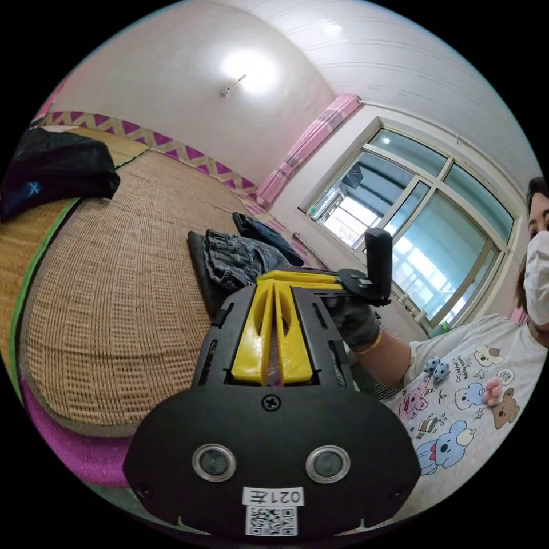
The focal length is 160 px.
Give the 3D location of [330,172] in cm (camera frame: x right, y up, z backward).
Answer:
(63.5, 129.1, -163.7)

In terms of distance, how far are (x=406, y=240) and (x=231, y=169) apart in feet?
7.186

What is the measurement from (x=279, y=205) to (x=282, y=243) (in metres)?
1.413

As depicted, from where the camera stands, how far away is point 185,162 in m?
1.371

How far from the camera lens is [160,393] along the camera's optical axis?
0.128 meters

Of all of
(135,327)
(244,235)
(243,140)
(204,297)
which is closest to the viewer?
(135,327)

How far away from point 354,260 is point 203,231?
1.361 meters

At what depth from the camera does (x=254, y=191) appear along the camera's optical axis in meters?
2.142

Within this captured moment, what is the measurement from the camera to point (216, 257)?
1.062 ft

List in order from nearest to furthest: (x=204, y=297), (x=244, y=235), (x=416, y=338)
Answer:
1. (x=204, y=297)
2. (x=244, y=235)
3. (x=416, y=338)

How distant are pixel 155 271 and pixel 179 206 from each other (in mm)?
385

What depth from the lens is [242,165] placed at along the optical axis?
1.785 metres

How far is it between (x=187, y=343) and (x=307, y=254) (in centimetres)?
135.1

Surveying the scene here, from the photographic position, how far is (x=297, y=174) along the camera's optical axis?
1.851 metres

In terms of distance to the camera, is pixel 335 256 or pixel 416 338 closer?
pixel 416 338

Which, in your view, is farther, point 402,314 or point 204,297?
point 402,314

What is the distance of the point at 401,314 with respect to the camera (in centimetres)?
111.2

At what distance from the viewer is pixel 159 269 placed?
259 mm

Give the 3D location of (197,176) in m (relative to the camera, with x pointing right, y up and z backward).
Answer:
(-0.708, 0.908, -1.149)

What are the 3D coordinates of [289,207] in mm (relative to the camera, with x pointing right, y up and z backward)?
(145, 909, -1911)

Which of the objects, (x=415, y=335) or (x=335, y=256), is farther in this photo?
(x=335, y=256)

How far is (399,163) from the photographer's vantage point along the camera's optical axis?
1206mm

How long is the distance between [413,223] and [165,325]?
191.4 centimetres
